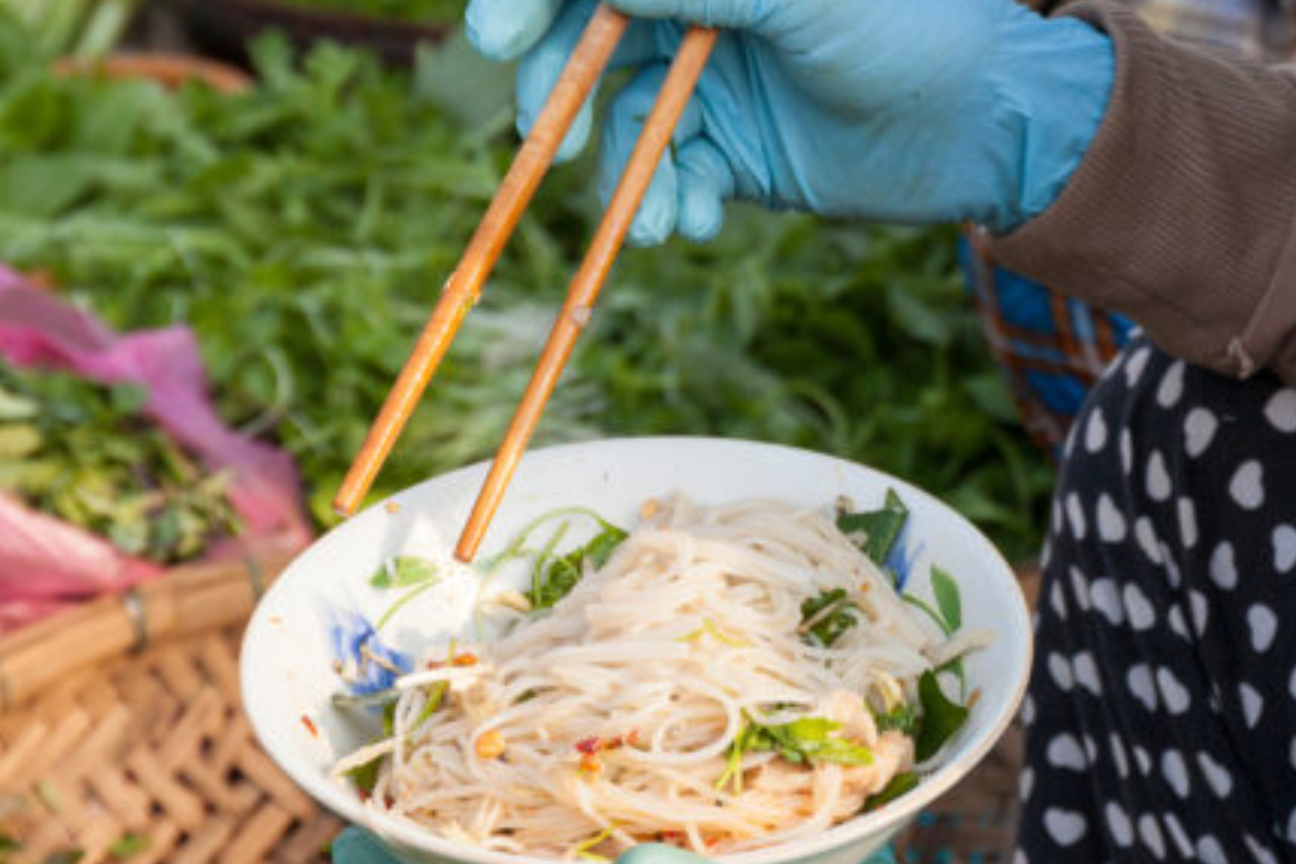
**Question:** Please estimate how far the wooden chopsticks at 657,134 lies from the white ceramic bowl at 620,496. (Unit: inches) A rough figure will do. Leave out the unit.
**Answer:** 4

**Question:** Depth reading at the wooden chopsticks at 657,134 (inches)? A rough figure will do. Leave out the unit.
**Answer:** 41

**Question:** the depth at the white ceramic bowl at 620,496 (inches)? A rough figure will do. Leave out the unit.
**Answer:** 43

